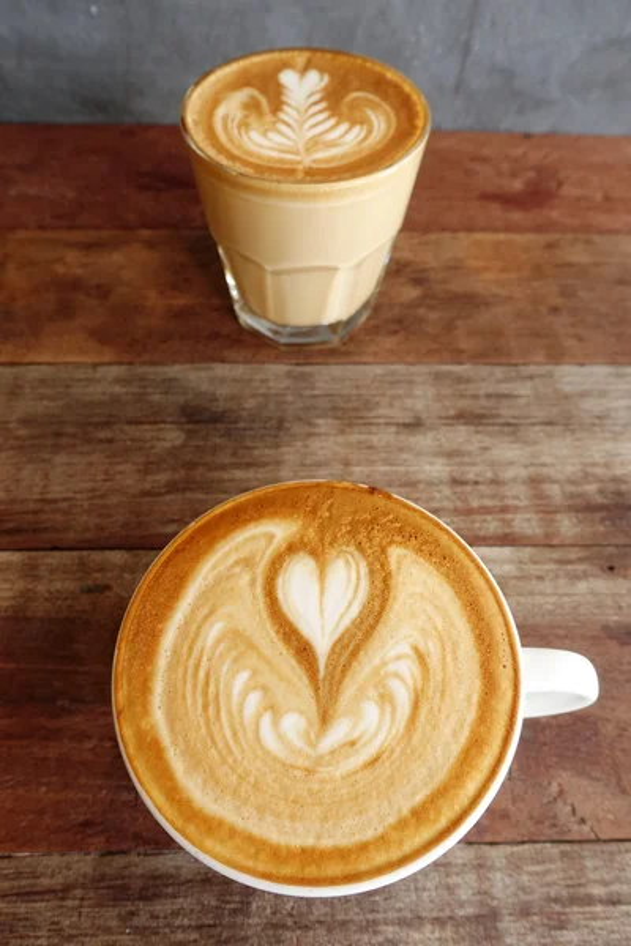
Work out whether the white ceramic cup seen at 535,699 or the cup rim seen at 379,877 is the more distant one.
The white ceramic cup.
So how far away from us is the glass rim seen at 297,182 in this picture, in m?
Around 0.362 m.
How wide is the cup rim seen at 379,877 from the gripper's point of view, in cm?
Around 9.7 cm.
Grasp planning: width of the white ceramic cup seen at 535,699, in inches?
Around 4.3 in.
